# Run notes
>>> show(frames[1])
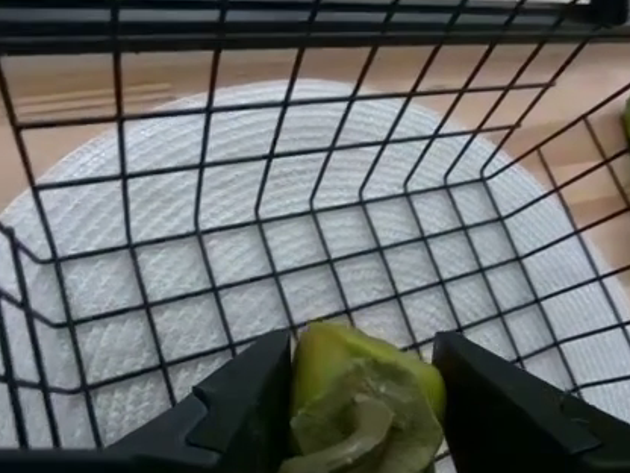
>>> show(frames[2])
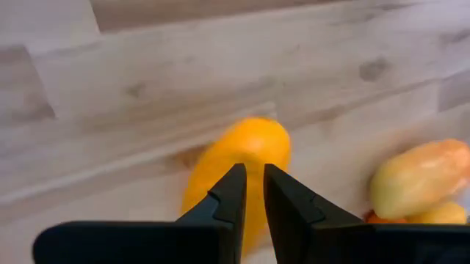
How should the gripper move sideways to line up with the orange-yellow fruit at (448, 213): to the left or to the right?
right
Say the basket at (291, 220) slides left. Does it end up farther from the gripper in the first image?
yes
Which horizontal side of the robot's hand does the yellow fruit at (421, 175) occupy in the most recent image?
right
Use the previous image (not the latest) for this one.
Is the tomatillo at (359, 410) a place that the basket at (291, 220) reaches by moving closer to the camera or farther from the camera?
closer
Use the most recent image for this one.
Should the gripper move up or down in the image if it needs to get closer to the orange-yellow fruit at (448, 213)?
down
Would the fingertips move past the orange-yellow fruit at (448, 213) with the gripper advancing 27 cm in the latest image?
yes
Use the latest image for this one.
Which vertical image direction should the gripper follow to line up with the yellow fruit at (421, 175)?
down
